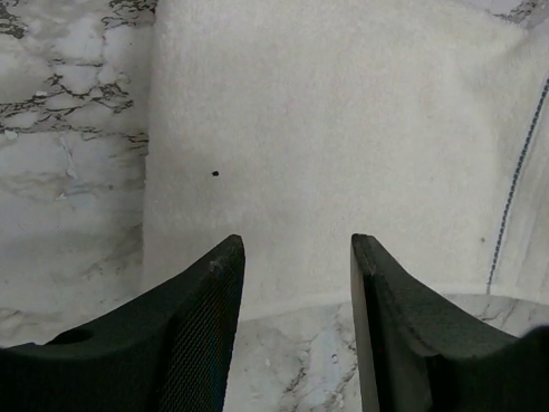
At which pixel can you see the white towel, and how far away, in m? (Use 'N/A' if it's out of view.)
(344, 123), 0.228 meters
